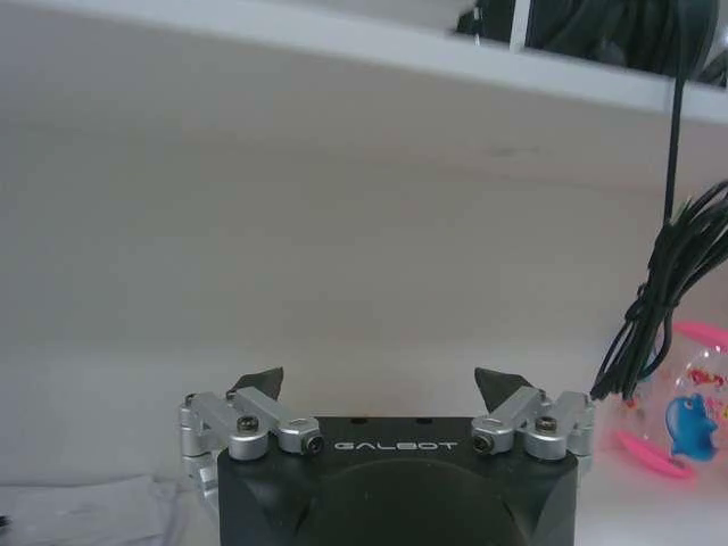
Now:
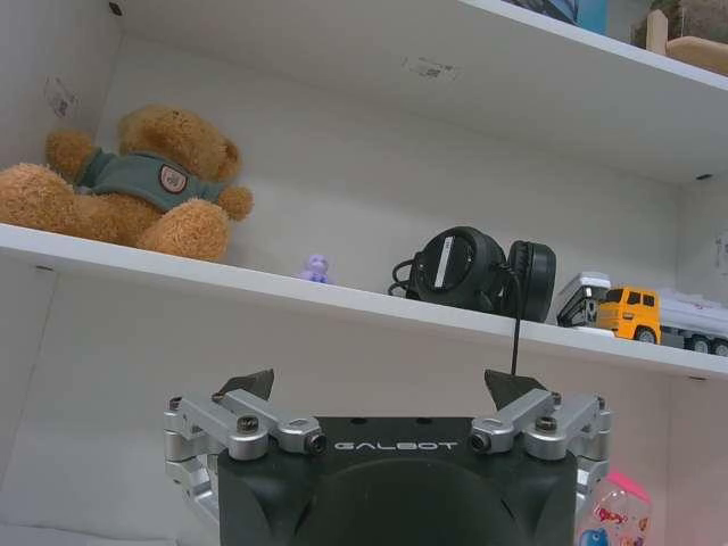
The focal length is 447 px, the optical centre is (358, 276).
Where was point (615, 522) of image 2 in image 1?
[715, 385]
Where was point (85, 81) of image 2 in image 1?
out of view
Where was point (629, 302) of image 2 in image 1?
out of view
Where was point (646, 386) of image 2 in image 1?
out of view
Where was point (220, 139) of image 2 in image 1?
out of view
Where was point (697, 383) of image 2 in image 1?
out of view
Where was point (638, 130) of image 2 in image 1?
out of view
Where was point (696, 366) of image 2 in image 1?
out of view
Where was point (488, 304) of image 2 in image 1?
[617, 57]
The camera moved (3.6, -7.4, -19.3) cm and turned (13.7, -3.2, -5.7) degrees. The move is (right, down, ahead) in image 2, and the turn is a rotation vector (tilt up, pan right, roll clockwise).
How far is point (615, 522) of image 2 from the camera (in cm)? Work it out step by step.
Same point in image 1: (715, 385)
Lens distortion: small
With the camera's turn undone = (715, 385) rotated by (-13.7, 3.2, 5.7) degrees = (780, 561)
Shift in x = 780 - 615 = 165 px
Pixels from centre = 780 - 358 = 422 px
Depth = (focal length × move right - pixels from centre × move ahead) / shift = (447 × 3.6 - 422 × (-19.3)) / 165 = (1609.2 - (-8144.6)) / 165 = 9753.8 / 165 = 59.1 cm
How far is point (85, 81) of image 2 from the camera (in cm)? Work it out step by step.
Same point in image 1: out of view, so can't triangulate
Depth by eye ≈ 53.9 cm
